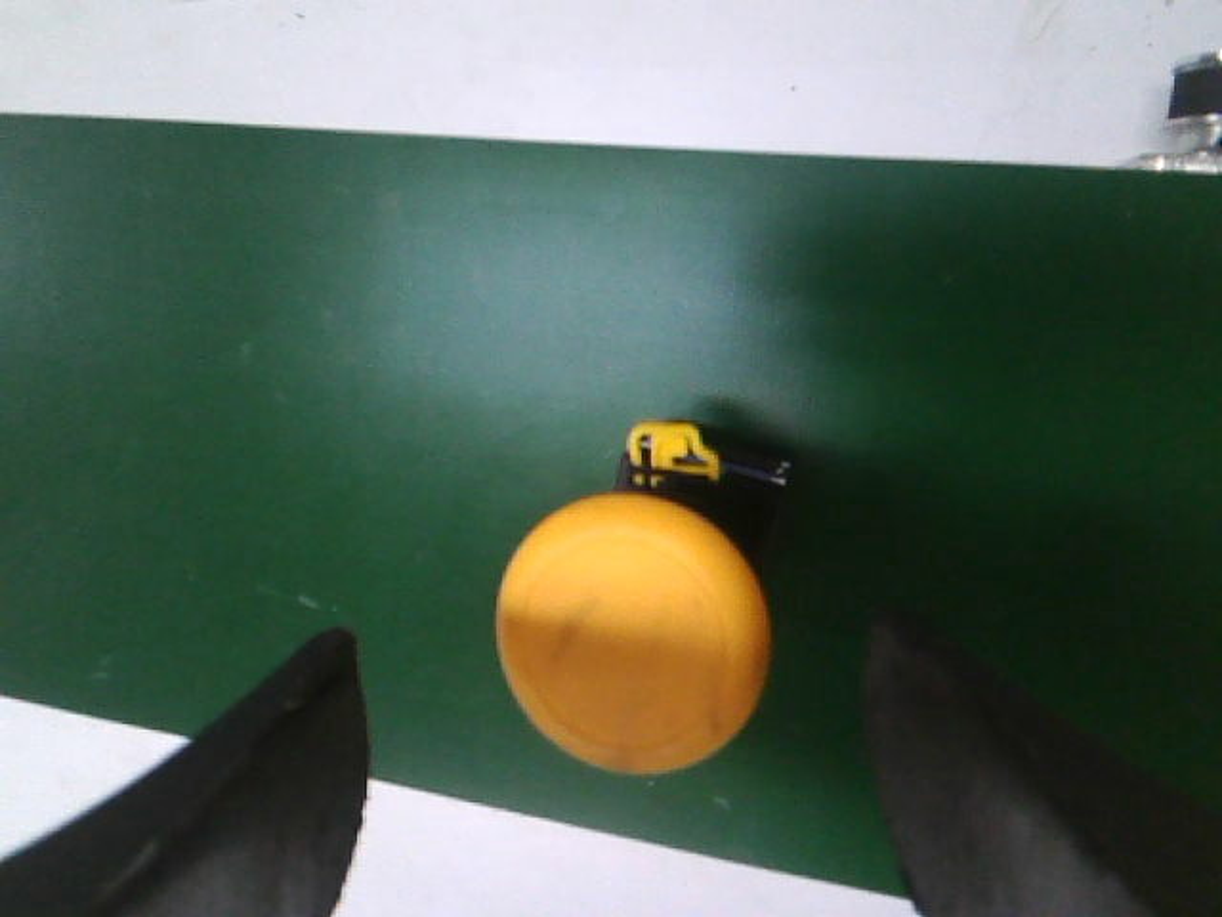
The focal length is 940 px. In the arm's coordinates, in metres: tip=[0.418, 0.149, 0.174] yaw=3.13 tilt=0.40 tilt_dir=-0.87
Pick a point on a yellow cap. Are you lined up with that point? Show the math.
Yellow cap: pixel (634, 640)
Going straight down, the gripper lands at: (651, 666)
Gap right in the image ≈ -0.002 m
Gap up in the image ≈ 0.003 m
Image right, in the arm's axes = (cos(yaw), sin(yaw)) = (cos(3.13), sin(3.13)) = (-1.000, 0.012)
Image up, in the arm's axes = (-sin(yaw), cos(yaw)) = (-0.012, -1.000)
Move = gap right · image right + gap up · image up = -0.002 · (-1.000, 0.012) + 0.003 · (-0.012, -1.000) = (0.002, -0.003) m
Target = tip + move = (0.418, 0.149) + (0.002, -0.003) = (0.420, 0.146) m
Length of the move = √(0.002² + (-0.003)²) = 0.004 m
Lined up (within 0.02 m)? 0.004 < 0.02, so yes
